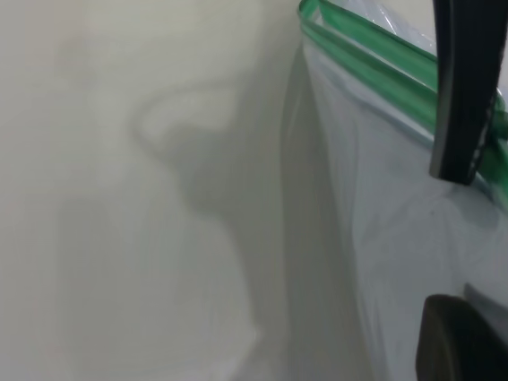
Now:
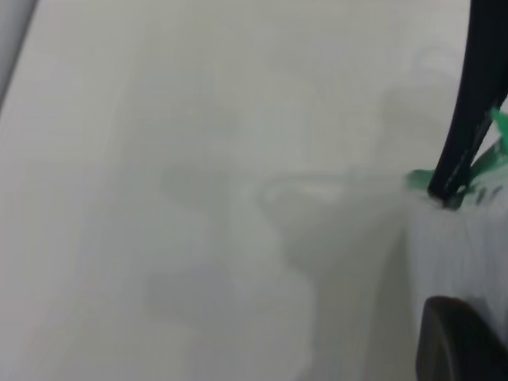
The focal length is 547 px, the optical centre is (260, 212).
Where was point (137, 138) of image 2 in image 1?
out of view
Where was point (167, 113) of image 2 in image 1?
out of view
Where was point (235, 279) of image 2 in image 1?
[38, 234]
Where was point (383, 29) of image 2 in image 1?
out of view
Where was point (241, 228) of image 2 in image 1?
[40, 162]
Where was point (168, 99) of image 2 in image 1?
out of view
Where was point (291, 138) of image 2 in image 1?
[98, 27]
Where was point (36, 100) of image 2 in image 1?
out of view
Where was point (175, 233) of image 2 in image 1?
out of view
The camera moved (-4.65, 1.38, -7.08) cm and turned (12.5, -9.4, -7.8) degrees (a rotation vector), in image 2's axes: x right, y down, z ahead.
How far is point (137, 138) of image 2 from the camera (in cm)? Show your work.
Match in image 1: out of view, so can't triangulate
Estimated depth ≈ 37.1 cm
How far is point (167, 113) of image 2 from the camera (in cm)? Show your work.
Match in image 1: out of view, so can't triangulate
Estimated depth ≈ 38.4 cm
